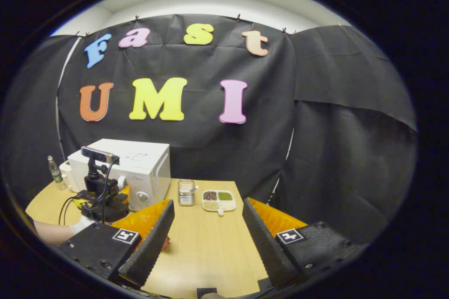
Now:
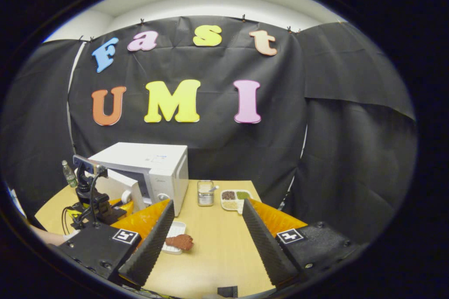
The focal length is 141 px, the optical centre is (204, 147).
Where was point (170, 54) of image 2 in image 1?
[160, 51]
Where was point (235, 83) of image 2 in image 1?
[221, 82]
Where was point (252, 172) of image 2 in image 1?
[236, 172]
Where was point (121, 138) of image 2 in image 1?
[106, 134]
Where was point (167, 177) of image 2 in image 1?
[145, 175]
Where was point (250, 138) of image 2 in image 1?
[234, 138]
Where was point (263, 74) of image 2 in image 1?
[252, 74]
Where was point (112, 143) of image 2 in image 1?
[97, 139]
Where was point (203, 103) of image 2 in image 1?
[188, 102]
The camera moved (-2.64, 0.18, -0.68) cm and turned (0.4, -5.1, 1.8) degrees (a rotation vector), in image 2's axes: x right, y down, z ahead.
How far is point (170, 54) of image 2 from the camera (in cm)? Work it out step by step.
Match in image 1: (160, 51)
Lens distortion: too large to triangulate
Depth by eye: about 71.9 cm
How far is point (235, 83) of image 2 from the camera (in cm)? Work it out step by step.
Match in image 1: (221, 82)
Lens distortion: too large to triangulate
Depth by eye: about 76.4 cm
